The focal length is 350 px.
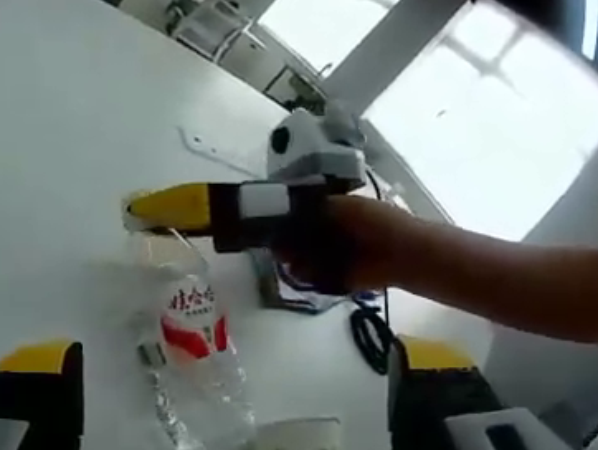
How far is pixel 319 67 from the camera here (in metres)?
3.482

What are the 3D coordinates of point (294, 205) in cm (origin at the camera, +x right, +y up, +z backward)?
(-0.3, 1.3, -23.1)

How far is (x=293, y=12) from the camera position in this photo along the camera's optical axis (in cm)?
387.7

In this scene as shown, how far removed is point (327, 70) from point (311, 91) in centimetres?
47.3

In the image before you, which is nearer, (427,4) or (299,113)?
(299,113)

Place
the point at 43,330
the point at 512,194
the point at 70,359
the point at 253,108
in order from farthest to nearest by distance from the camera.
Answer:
the point at 512,194 > the point at 253,108 > the point at 43,330 > the point at 70,359

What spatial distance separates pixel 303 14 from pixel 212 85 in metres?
3.715

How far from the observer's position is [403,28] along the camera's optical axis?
2.916 meters

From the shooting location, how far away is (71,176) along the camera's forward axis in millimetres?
265

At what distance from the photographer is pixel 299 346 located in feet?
1.199

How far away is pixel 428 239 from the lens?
0.266m

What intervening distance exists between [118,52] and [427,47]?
3011 mm

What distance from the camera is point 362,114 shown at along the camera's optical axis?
304.9 centimetres

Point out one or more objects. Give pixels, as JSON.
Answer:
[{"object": "clear plastic water bottle", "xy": [194, 361]}]

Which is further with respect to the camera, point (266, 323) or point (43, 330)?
point (266, 323)

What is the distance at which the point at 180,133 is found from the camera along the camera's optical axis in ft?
1.630

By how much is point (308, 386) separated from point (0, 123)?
0.398 meters

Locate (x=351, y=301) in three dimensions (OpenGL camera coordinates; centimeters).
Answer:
(8.5, -12.3, -54.4)
